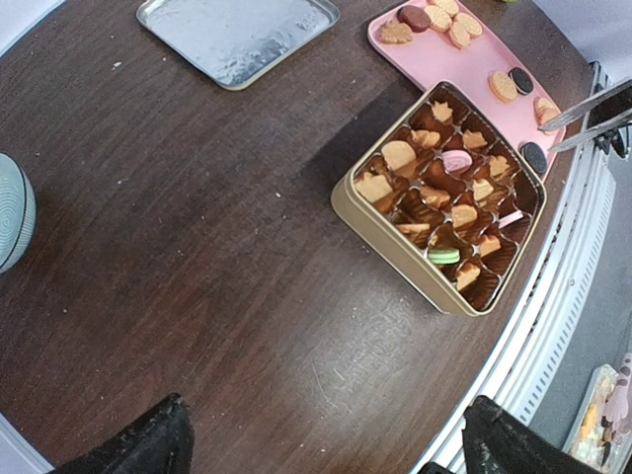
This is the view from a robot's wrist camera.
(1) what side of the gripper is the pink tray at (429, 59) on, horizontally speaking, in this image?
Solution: right
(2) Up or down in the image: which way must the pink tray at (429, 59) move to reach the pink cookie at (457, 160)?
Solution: down
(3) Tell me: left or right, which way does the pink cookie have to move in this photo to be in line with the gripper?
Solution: left
